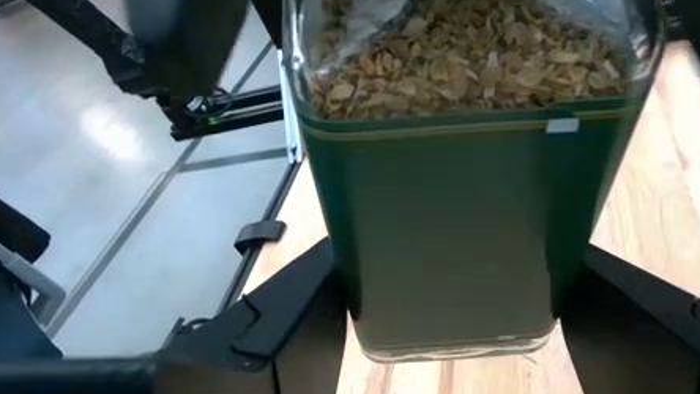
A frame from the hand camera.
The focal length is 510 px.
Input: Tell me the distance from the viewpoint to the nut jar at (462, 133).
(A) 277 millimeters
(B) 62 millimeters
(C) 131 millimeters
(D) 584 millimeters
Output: B
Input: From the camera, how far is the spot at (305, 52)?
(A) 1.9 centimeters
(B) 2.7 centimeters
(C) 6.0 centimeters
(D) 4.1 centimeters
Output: C
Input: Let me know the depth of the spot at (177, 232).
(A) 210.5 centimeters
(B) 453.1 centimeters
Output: A
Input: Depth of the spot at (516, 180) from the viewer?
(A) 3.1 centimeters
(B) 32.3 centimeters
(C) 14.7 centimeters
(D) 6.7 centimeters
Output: D
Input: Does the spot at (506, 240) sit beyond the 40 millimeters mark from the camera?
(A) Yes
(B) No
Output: A
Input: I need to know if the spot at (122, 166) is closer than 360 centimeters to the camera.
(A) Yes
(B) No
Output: A
